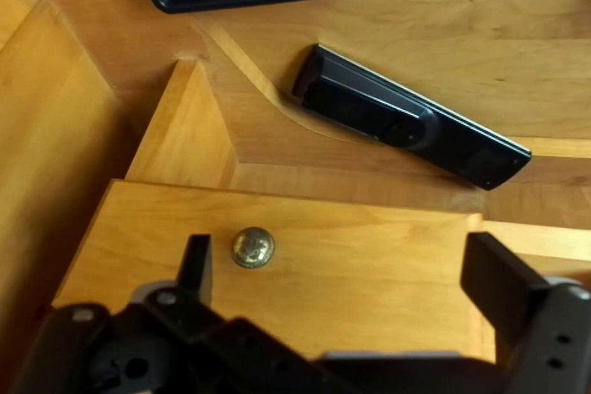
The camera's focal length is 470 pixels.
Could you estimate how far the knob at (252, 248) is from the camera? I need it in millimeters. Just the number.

221

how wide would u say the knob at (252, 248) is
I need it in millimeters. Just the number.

20

